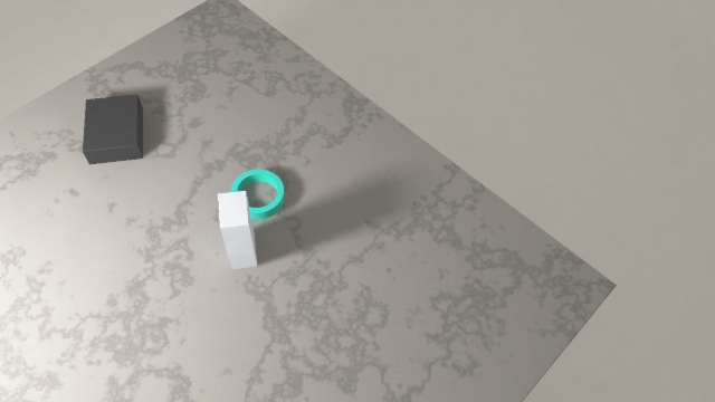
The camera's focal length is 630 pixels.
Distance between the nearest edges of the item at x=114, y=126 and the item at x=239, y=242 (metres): 0.256
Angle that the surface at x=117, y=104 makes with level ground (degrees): 0
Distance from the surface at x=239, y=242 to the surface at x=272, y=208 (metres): 0.137
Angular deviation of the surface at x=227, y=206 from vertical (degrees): 90
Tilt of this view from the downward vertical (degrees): 33
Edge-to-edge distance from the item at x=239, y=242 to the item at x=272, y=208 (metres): 0.033
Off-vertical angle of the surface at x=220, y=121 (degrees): 90
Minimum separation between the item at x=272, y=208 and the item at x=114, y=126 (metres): 0.199
